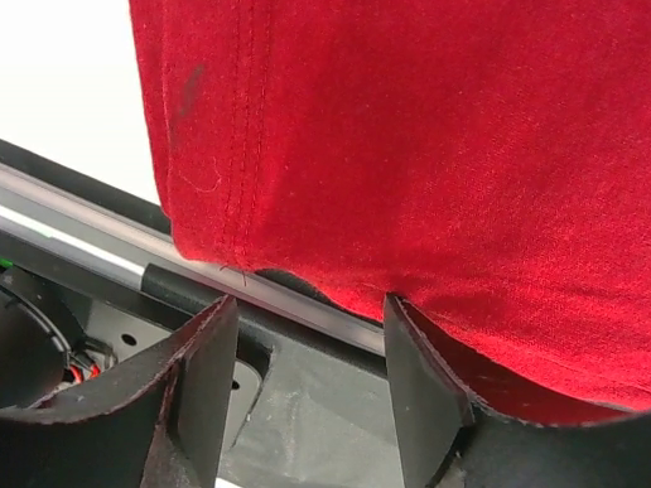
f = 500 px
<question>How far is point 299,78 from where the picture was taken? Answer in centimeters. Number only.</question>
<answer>11.2</answer>
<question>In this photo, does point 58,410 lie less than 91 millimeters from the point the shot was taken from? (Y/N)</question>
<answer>Y</answer>
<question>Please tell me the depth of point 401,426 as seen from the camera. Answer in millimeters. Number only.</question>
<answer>126</answer>
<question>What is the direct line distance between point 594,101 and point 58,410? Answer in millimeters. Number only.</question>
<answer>111</answer>
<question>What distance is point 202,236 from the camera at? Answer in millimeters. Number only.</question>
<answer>140</answer>
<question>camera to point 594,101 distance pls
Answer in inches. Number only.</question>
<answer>4.0</answer>
